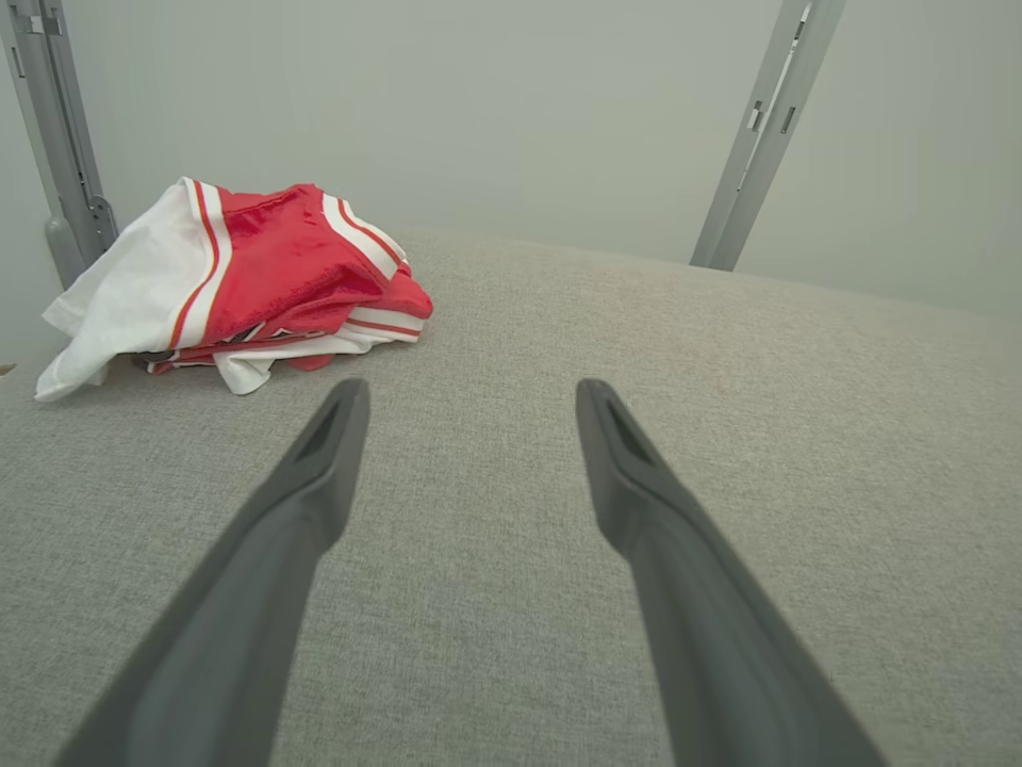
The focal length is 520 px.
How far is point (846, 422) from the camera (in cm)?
30.5
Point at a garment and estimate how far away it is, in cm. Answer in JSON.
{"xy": [245, 280], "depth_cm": 27.4}
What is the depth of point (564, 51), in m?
0.691
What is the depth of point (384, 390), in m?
0.290
